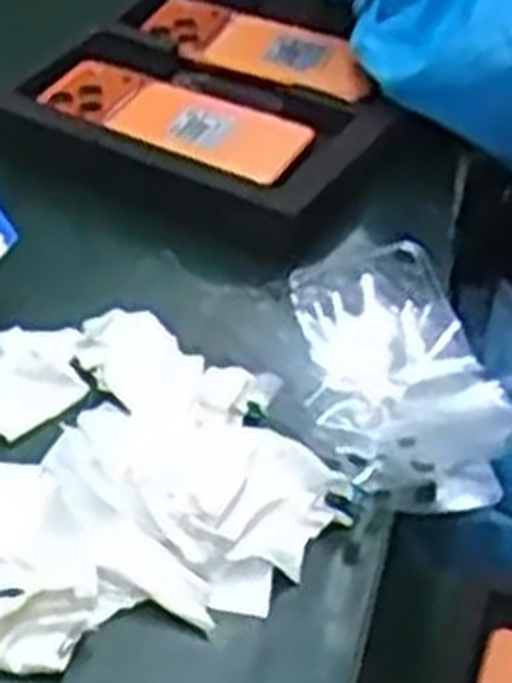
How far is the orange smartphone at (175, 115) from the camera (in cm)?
83.4
